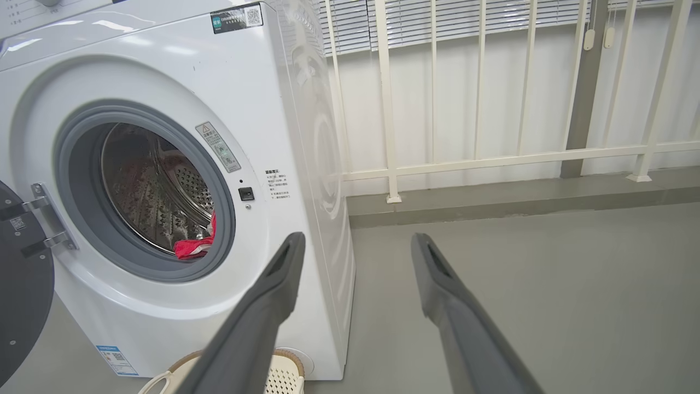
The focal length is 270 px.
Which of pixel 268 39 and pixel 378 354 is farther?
pixel 378 354

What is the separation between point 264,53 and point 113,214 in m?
0.525

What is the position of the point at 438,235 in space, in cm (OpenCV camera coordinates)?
(40.3, 7.0, 122.2)

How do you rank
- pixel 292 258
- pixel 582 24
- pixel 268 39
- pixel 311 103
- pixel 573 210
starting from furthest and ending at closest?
pixel 573 210 > pixel 582 24 > pixel 311 103 > pixel 268 39 > pixel 292 258

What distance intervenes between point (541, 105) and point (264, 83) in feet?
4.476

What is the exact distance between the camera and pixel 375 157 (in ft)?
4.911

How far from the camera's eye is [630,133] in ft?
3.787

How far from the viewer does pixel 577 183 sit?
133.7cm

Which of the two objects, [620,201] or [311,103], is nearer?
[311,103]

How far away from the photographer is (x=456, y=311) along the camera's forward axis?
7.2 cm

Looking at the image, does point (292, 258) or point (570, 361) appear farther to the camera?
point (570, 361)

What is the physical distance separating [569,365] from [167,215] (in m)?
1.159

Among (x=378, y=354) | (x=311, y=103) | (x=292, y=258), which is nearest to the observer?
(x=292, y=258)

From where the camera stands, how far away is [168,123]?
421mm

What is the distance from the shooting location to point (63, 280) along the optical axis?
566mm

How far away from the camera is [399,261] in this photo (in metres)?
1.075

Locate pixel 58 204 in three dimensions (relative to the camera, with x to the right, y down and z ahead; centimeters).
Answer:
(-57.5, -3.2, 50.4)

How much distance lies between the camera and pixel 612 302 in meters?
0.726

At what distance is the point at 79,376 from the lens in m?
0.744

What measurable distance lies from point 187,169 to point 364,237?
0.792 meters

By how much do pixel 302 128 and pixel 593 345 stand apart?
825 mm

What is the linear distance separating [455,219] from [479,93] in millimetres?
599

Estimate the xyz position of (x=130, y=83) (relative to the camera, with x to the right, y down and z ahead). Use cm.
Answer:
(-33.7, -21.1, 39.8)
